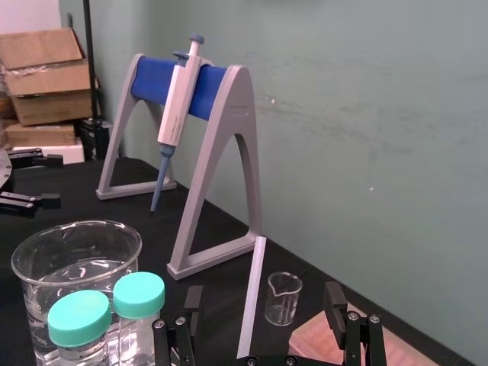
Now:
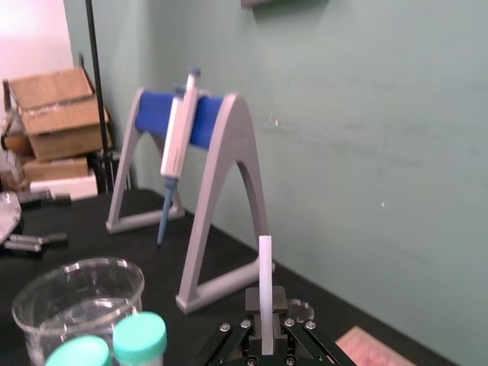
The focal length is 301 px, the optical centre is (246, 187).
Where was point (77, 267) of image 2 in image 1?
[74, 227]
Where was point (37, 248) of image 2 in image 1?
[30, 205]
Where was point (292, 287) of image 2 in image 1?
[280, 260]
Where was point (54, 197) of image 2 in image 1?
[46, 157]
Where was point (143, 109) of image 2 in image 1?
[141, 75]
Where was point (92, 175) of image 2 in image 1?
[79, 144]
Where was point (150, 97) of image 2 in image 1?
[148, 63]
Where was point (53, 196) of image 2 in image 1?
[45, 155]
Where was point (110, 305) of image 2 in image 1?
[106, 266]
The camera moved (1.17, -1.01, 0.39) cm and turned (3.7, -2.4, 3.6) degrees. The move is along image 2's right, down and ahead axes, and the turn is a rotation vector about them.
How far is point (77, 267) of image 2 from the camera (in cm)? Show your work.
Match in image 1: (74, 227)
Lens distortion: small
With the camera's turn undone = (74, 227) rotated by (-3.7, 2.4, -3.6) degrees = (92, 256)
Disparity in x = 92 − 77 = 15 px
Pixels from centre = 92 − 246 = -154 px
Depth = (focal length × move right − pixels from centre × move ahead) ÷ disparity = (301 × 1.17 − (-154) × 0.39) ÷ 15 = (352.17 − (-60.06)) ÷ 15 = 412.23 ÷ 15 = 27.5 cm
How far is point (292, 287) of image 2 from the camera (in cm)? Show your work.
Match in image 1: (280, 260)
Lens distortion: small
With the camera's turn undone = (280, 260) rotated by (-3.7, 2.4, -3.6) degrees = (299, 279)
Disparity in y = 279 − 287 = -8 px, too small to triangulate
Depth by eye ≈ 45.2 cm
